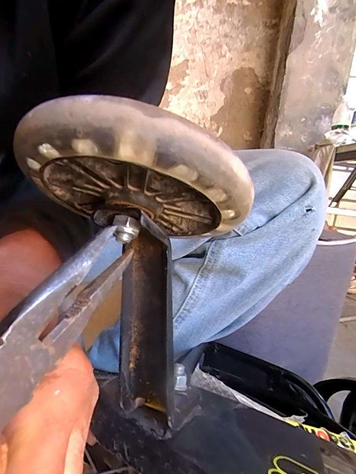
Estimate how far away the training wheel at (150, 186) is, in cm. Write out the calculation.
Edge pixels: (37, 105), (172, 423)
True size ≈ 19.7 cm
Size in pixels = sqrt((172 - 37)^2 + (423 - 105)^2) = 345 px
Focal length ≈ 290 px
Distance = focal length * true size / size in pixels = 290 * 19.7 / 345 = 16.6 cm
